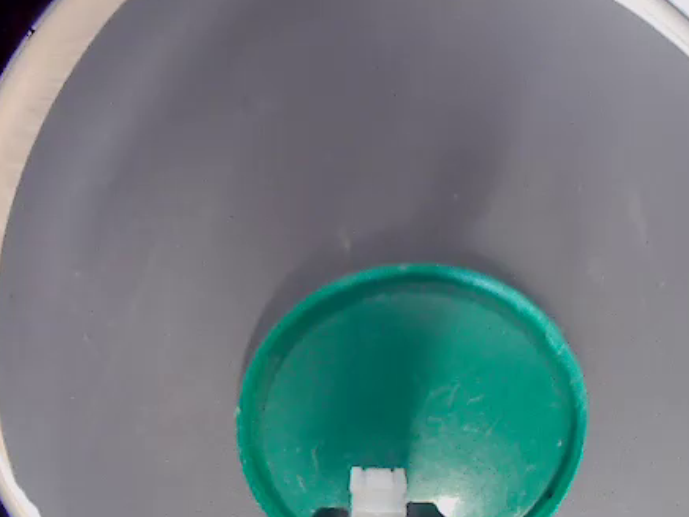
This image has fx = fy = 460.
What distance is the green lid at (417, 399) from the camera at in centimetres? No need to be exact. Number only.
10
what depth is point (328, 119) at
In centimetres, please. No need to be exact. Number only.
11
I'd like the distance from the camera to point (96, 368). In centimetres, please. No need to be exact. Number only.
11
For this image, determine the depth of point (328, 5). In centimetres, please. No need to be exact. Number only.
12
how far point (448, 182) from point (394, 416)
In centimetres, please. No need to be exact. Number only.
6
From where this photo was taken, how far away is point (448, 182) in centimetres? No need to be exact. Number only.
11
Checking: how far is point (289, 120) from my camera right now in centimetres? No need to be exact. Number only.
11
